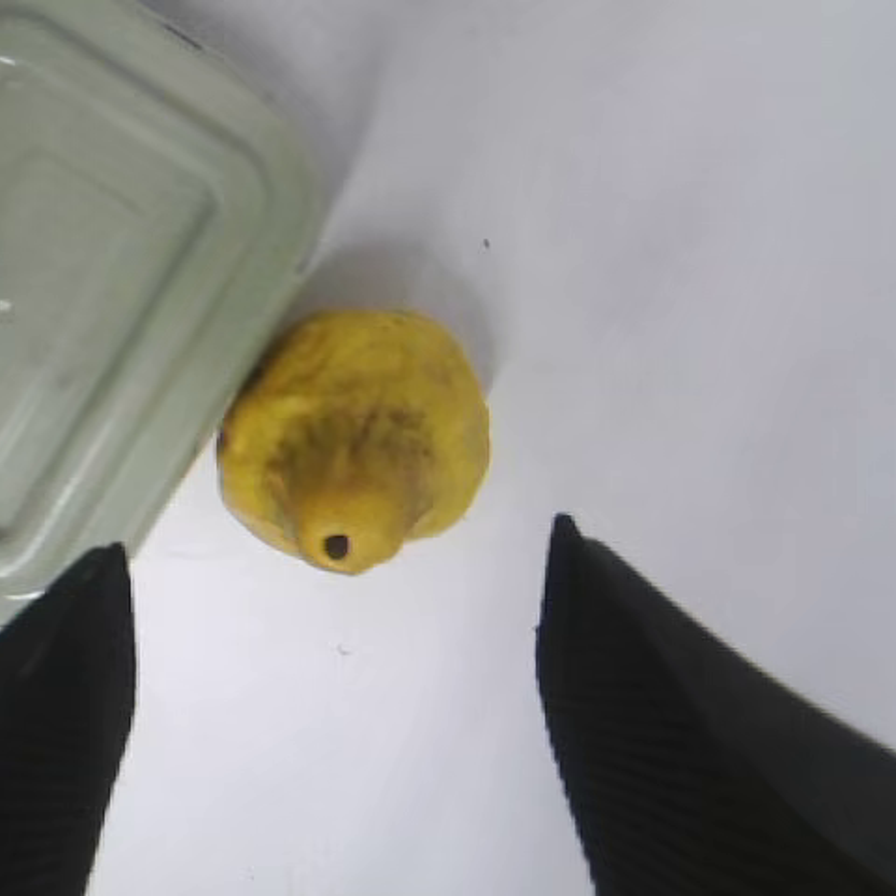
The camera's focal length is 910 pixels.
Question: how much the gripper must go left-right, up-down and front-back for touching the box @ (x=8, y=316)? Roughly is fine.
Answer: Left 0.07 meters; up 0.01 meters; forward 0.10 meters

Question: Along the direction of approach, how far does the pear @ (x=353, y=437) lie ahead of the tips? Roughly is fine.
Answer: 0.09 meters

